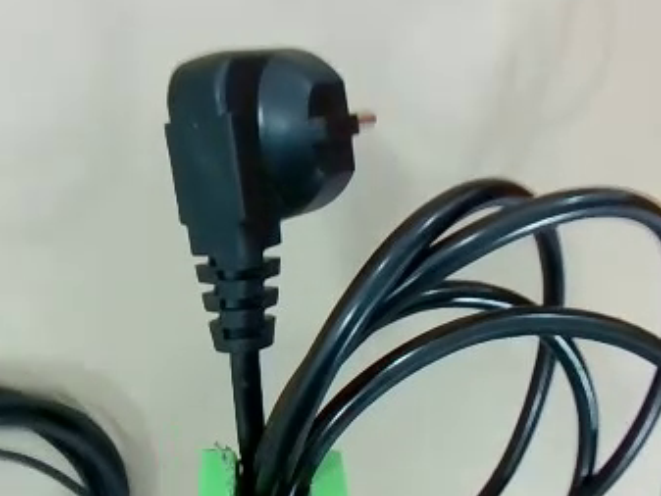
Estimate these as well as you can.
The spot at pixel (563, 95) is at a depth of 13in.
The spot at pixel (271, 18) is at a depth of 11in.
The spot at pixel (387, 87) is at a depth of 12in.
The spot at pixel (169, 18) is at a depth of 10in.
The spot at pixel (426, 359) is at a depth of 6in.
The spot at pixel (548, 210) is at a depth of 5in.
